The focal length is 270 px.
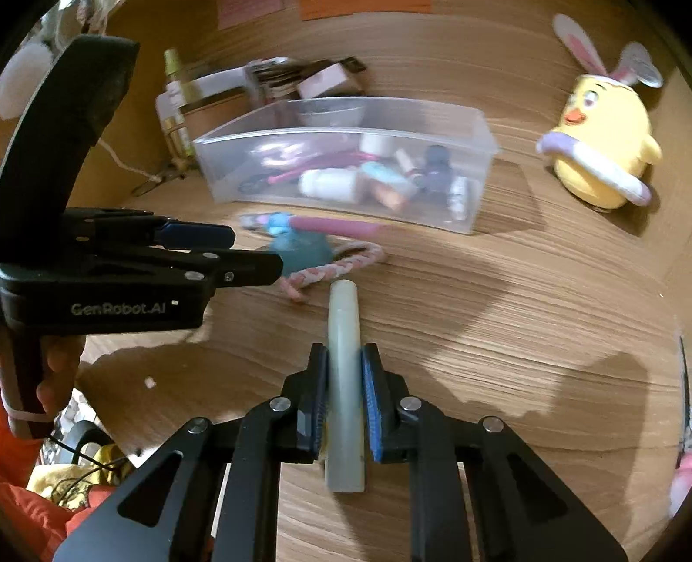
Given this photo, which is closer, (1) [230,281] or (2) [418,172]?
(1) [230,281]

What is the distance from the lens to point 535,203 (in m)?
0.224

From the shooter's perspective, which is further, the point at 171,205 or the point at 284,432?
the point at 171,205

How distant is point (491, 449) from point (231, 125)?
0.324m

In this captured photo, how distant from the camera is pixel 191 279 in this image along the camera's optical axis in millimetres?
79

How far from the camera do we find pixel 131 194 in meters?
0.352

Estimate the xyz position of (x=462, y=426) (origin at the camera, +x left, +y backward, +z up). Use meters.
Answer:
(-0.036, -0.069, -0.045)

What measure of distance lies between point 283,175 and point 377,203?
0.084 m

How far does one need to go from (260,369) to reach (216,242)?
9.5cm

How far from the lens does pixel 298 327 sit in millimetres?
147

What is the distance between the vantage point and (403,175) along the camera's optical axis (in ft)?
0.578

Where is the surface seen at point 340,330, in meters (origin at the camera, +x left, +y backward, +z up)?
(0.003, -0.126, -0.023)

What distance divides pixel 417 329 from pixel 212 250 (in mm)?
112

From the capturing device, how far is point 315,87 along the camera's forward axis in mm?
308

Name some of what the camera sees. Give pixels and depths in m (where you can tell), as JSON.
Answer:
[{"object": "pale green tube", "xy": [343, 346], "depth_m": 0.119}, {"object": "pink braided cord", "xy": [341, 265]}, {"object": "teal tape roll", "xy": [302, 255], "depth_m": 0.158}, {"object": "clear plastic bin", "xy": [471, 171]}]

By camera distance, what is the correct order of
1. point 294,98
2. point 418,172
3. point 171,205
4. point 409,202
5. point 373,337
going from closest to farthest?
1. point 373,337
2. point 418,172
3. point 409,202
4. point 171,205
5. point 294,98

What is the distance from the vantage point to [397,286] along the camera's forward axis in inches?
6.42

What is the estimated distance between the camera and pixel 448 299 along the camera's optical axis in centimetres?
15.2
